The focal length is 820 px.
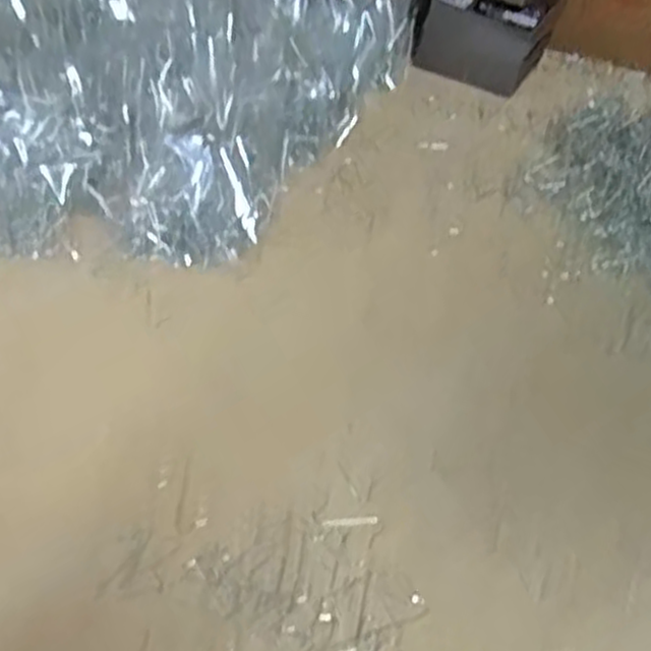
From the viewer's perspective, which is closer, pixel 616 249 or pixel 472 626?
pixel 472 626

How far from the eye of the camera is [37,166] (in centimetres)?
54.0

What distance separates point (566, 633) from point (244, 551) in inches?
6.13

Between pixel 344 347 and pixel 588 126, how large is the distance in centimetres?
28.4

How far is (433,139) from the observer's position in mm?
652

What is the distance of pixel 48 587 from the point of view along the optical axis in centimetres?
38.0

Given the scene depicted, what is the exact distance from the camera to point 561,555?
41.0 centimetres

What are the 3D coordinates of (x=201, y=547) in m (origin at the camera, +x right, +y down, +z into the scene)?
(-0.059, 0.106, 0.397)

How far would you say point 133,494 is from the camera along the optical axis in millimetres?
414

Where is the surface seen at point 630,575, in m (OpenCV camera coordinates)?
(0.152, 0.124, 0.404)

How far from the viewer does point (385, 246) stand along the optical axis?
55.7cm

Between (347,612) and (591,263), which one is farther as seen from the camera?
(591,263)

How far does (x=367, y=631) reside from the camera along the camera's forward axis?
37.6cm

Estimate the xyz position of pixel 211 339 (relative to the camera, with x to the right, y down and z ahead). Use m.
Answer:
(-0.068, 0.008, 0.491)

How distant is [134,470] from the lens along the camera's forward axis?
42.3 centimetres

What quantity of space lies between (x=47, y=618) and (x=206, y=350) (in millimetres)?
170

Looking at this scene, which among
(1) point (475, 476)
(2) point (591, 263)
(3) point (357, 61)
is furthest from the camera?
(3) point (357, 61)

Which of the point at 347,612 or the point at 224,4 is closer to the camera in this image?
the point at 347,612

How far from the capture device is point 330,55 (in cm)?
64.0

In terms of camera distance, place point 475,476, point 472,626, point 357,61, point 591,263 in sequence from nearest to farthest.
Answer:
point 472,626, point 475,476, point 591,263, point 357,61

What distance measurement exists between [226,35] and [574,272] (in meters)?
0.329

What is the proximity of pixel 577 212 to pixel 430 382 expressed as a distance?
20.4cm

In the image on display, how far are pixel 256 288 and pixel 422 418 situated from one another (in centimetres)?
13.6
